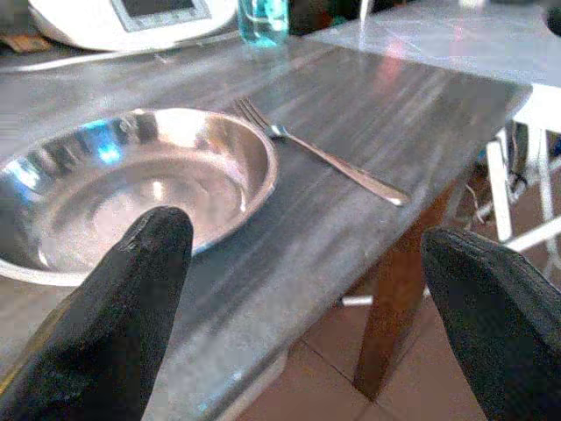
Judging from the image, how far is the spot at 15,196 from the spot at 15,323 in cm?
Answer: approximately 7 centimetres
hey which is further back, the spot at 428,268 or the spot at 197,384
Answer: the spot at 197,384
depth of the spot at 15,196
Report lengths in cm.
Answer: approximately 19 centimetres
